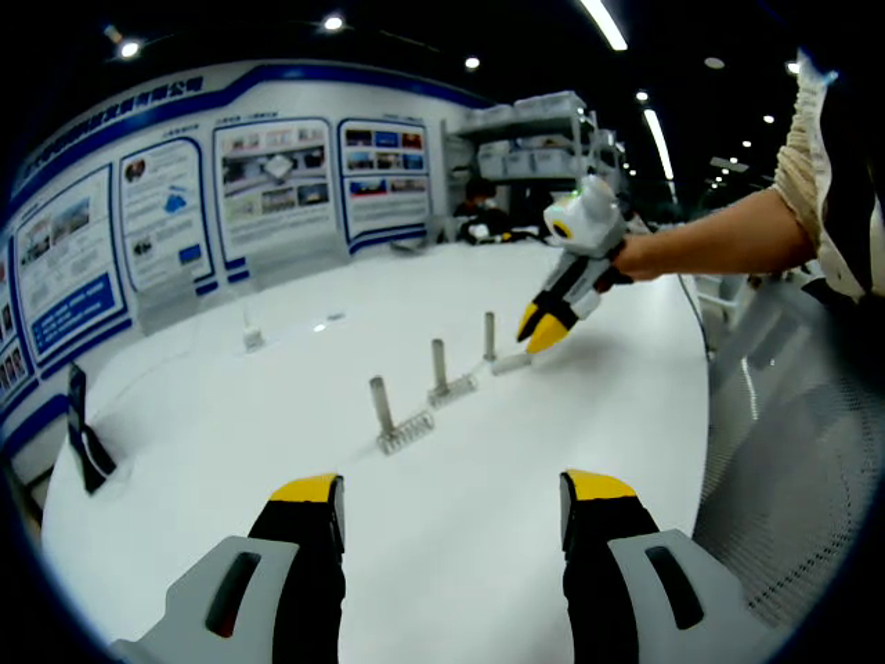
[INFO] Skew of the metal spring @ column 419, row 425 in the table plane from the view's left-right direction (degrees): 41 degrees
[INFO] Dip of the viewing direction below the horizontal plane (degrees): 24 degrees
